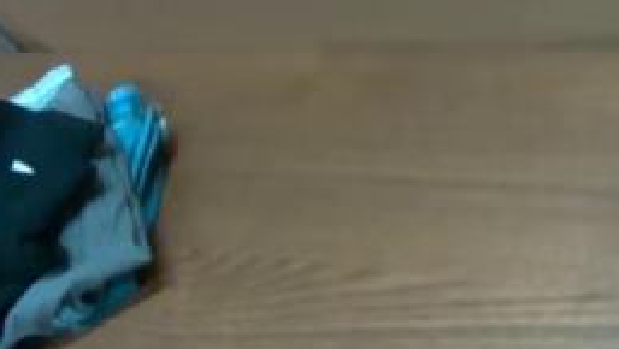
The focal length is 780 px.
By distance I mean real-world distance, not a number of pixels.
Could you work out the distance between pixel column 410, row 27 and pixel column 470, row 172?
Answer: 180 mm
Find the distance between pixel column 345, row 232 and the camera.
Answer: 662 mm
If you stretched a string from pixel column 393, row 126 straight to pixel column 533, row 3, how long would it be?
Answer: 166 mm
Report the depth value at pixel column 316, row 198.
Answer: 703 mm
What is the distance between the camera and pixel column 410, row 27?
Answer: 752 mm
